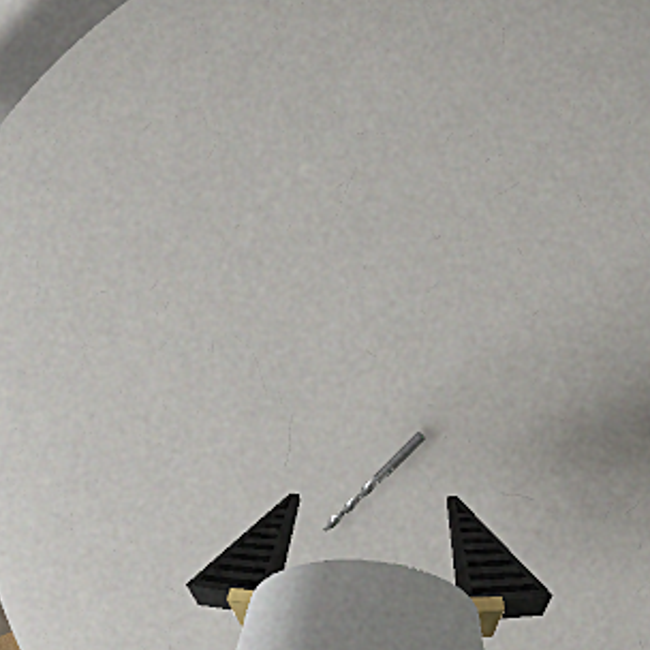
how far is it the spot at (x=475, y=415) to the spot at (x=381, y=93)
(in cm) About 22.7 cm apart.
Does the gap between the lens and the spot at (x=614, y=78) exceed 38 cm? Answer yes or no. no
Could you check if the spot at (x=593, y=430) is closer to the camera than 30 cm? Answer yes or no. yes
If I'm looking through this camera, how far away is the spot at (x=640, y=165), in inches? Estimated at 7.1 in.
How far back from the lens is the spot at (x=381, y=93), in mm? The camera is 253 mm from the spot at (x=381, y=93).
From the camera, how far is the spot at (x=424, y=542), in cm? Looks like 17.4 cm.
